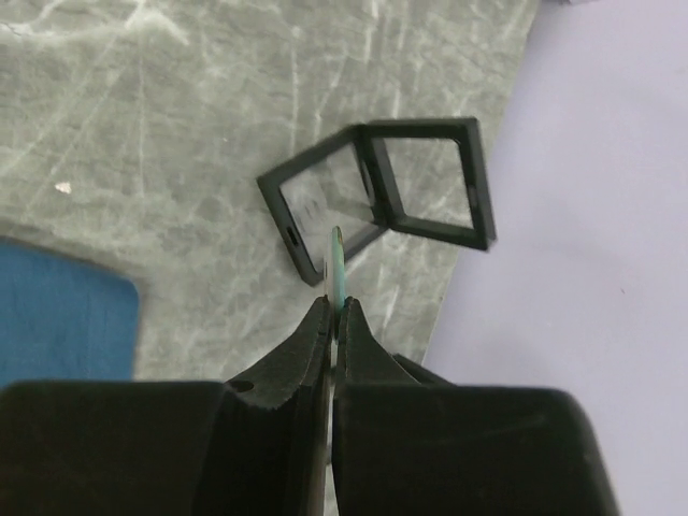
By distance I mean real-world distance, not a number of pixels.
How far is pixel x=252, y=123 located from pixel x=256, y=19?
4.7 cm

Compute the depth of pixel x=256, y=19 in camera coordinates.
19.5 cm

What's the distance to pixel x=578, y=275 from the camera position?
31.5 cm

